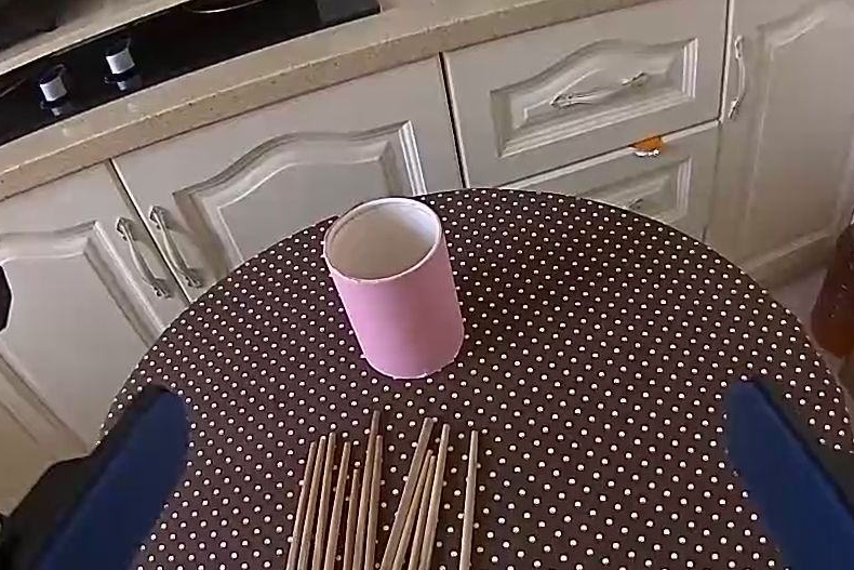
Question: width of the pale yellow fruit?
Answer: not in view

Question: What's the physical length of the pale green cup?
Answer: not in view

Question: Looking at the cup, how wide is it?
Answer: around 7.8 centimeters

